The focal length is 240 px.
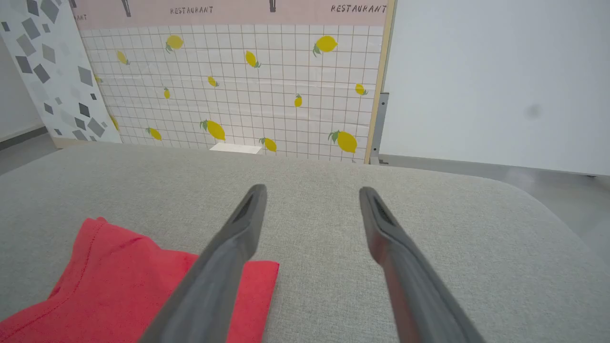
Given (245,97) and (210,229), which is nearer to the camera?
(210,229)

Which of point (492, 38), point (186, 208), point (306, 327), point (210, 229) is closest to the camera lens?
point (306, 327)

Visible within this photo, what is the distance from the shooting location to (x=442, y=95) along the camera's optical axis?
954mm

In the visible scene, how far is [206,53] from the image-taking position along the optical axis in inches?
35.53

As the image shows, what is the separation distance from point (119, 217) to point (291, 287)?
0.863 ft

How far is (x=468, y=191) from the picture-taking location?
1.326ft

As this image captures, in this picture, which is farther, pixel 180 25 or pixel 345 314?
pixel 180 25

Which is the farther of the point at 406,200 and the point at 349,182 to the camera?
the point at 349,182

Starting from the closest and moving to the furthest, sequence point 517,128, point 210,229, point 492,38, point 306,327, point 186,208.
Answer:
point 306,327
point 210,229
point 186,208
point 492,38
point 517,128

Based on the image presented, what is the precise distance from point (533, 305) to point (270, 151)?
939mm

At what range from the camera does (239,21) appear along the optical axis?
2.705ft

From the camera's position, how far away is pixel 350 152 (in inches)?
38.90

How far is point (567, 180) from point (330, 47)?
1.206m

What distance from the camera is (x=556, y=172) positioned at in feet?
3.313

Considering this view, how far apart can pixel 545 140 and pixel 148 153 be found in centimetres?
142.0

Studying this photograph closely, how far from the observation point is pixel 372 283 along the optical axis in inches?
9.65

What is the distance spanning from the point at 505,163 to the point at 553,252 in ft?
3.138

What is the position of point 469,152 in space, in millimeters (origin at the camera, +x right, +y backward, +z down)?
(728, -1045, -80)

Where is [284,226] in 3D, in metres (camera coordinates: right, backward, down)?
(-0.028, -0.313, 0.074)

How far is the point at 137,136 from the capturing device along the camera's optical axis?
118.7 cm

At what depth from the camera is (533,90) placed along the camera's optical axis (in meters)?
0.877

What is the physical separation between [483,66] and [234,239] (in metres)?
1.135

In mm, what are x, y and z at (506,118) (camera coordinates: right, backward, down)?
(818, -946, -212)
